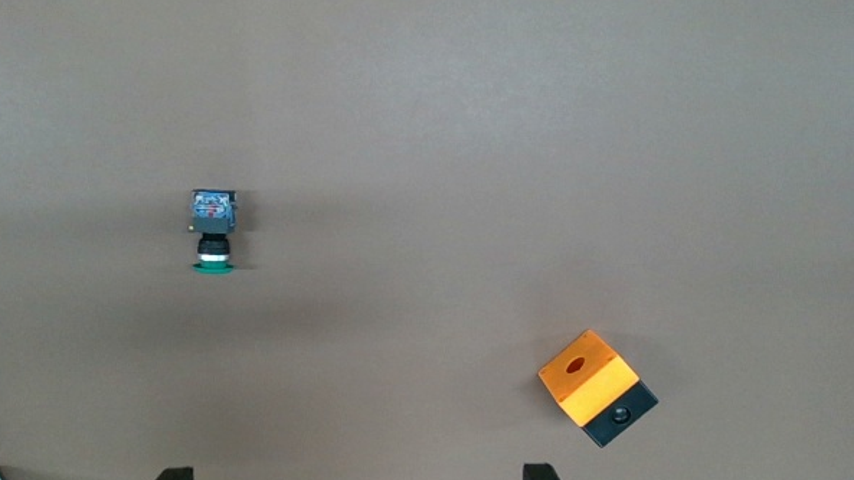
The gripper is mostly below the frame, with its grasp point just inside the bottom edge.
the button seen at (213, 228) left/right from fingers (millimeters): left 154
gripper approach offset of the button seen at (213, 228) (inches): 14.2
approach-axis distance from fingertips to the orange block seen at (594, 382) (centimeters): 33.9
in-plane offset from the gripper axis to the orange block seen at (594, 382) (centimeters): right 19.6 / down 8.2
